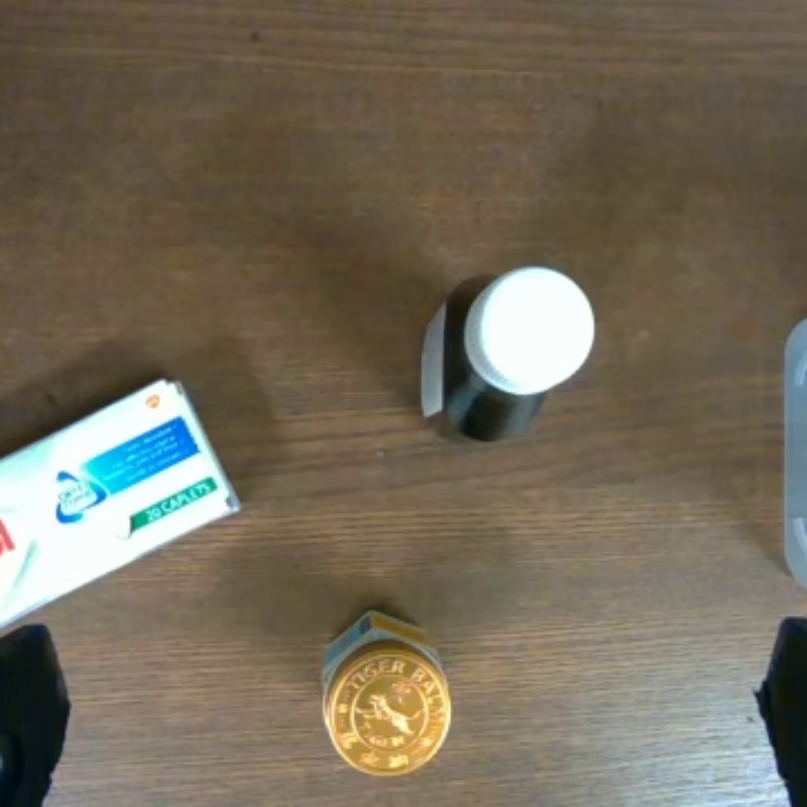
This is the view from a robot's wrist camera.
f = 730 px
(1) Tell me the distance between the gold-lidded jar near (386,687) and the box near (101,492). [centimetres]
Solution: 11.3 cm.
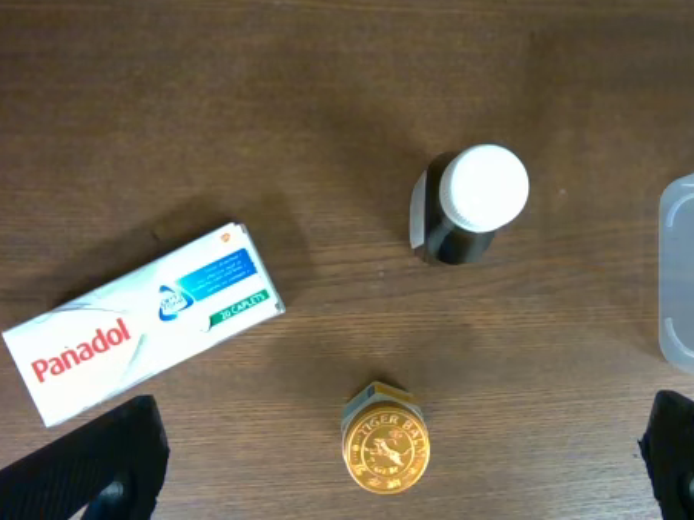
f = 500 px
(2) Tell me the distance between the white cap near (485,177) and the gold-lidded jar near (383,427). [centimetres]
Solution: 12.3 cm.
